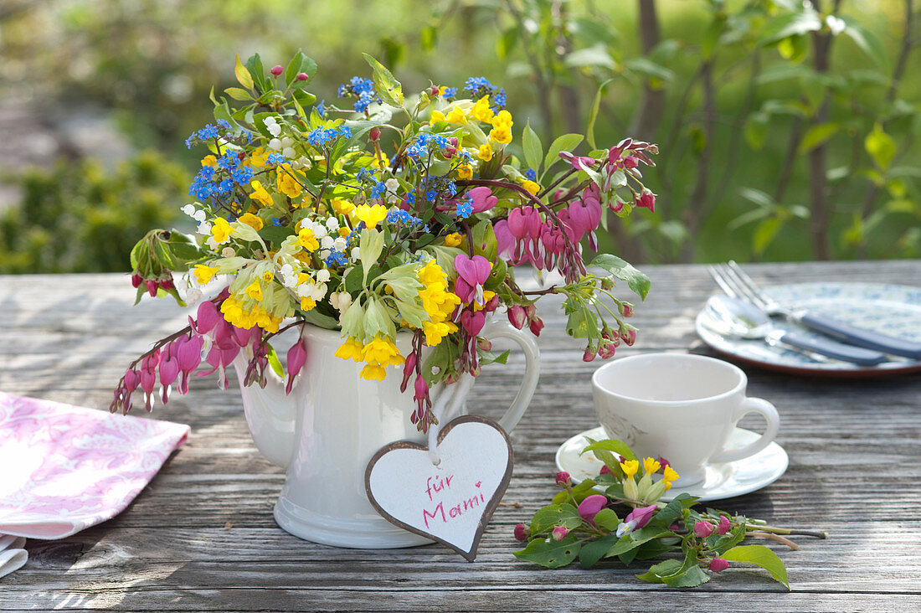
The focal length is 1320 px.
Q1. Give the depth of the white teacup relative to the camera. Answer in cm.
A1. 81.6

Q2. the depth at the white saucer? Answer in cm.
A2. 86.2

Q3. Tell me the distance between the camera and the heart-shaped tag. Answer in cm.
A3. 79.1

